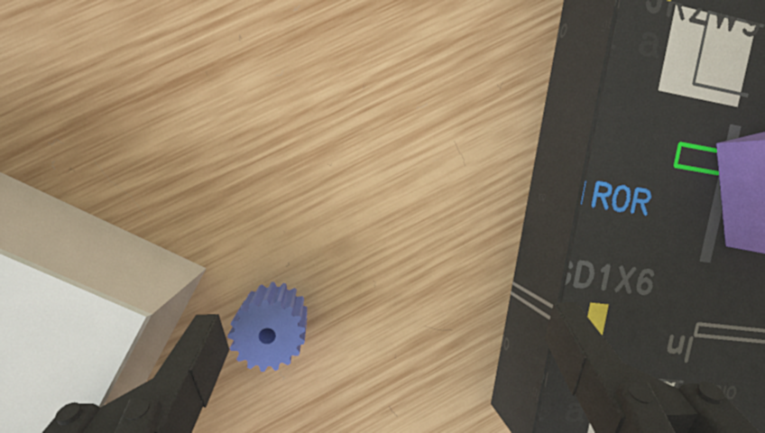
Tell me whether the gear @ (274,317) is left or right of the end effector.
Left.

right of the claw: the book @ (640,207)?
Yes.

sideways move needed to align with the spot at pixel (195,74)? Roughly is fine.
7 centimetres to the left.

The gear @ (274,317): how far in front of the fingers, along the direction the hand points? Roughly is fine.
~1 centimetre.

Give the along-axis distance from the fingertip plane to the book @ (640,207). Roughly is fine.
~3 centimetres.

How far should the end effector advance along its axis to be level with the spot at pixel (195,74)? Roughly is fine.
~6 centimetres.

